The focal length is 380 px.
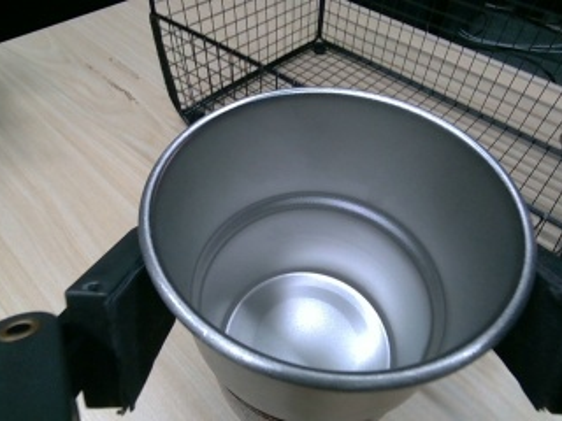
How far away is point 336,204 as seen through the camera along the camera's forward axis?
11.1 cm

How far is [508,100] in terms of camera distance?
0.386m

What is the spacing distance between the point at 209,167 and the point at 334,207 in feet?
0.137

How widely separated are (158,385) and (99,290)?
178 millimetres

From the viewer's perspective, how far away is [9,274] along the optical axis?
0.254 meters

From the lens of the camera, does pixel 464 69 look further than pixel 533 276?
Yes

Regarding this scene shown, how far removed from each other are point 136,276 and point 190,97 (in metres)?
0.346

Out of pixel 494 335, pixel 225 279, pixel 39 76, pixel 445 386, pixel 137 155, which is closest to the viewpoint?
pixel 494 335

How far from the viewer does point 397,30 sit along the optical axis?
476 millimetres

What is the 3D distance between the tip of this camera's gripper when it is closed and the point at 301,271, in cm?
2.3

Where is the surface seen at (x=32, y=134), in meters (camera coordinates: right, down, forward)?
(-0.225, -0.069, 0.343)

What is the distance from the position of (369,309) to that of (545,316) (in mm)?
61

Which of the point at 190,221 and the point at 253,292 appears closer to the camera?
the point at 190,221

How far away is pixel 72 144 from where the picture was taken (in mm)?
336

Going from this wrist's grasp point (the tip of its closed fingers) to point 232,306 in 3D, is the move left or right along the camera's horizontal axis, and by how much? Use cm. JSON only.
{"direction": "left", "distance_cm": 2.4}

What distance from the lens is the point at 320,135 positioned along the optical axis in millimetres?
95

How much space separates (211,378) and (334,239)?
0.459 feet

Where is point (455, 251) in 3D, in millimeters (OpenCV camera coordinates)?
(40, 9, 87)

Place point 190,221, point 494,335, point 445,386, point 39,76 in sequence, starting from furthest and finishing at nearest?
point 39,76 > point 445,386 > point 190,221 > point 494,335

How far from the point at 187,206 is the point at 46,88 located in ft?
1.295

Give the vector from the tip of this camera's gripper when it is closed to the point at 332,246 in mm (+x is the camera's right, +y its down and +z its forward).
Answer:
(7, 5, 9)

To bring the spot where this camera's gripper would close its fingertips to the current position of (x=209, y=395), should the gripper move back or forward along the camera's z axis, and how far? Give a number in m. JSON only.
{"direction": "forward", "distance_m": 0.097}

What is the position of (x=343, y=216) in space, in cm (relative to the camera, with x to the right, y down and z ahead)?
(1.8, 0.2, 11.3)

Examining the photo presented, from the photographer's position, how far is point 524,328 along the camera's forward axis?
0.069 metres

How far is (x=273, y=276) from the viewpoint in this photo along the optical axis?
0.423ft

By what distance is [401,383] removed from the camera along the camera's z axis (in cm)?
5.1

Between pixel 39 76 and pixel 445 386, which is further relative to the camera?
pixel 39 76
